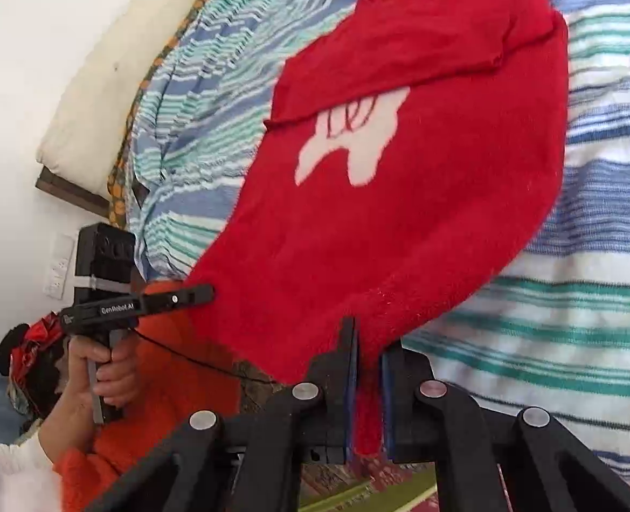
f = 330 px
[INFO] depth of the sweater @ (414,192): 199 mm
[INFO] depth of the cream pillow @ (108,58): 918 mm
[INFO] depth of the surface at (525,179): 150 mm
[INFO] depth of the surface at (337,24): 423 mm
